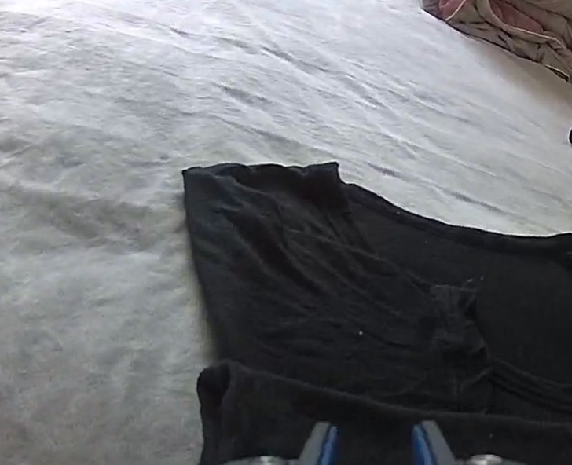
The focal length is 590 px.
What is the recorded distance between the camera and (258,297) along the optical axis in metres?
0.233

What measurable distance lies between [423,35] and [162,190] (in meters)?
0.676

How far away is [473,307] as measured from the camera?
28.3 cm

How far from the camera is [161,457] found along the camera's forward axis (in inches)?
6.59

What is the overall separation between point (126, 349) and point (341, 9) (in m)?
0.710

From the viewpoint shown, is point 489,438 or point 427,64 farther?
point 427,64

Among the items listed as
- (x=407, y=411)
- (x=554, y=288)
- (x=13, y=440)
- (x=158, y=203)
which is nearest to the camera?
(x=13, y=440)

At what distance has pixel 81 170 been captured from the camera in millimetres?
278

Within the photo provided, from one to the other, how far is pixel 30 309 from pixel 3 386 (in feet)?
0.117

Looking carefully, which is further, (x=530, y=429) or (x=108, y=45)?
(x=108, y=45)

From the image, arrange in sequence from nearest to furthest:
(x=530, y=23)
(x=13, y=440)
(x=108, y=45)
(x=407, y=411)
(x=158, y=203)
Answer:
(x=13, y=440), (x=407, y=411), (x=158, y=203), (x=108, y=45), (x=530, y=23)

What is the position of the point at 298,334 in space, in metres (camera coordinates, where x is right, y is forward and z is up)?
(0.004, 0.225, -0.039)

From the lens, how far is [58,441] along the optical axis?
15.9cm

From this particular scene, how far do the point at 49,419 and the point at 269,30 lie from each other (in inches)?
19.38

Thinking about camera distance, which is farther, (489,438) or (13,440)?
(489,438)

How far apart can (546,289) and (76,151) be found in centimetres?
27.8

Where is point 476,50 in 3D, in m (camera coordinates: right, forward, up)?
(0.307, 0.913, 0.310)

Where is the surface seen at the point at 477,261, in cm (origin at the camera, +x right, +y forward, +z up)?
(11.0, 32.8, -1.6)

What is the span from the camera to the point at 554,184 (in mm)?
507

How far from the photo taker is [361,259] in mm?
285

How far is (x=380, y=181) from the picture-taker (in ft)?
1.233

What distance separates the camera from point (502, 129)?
1.917 feet

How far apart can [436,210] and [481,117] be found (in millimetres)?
268
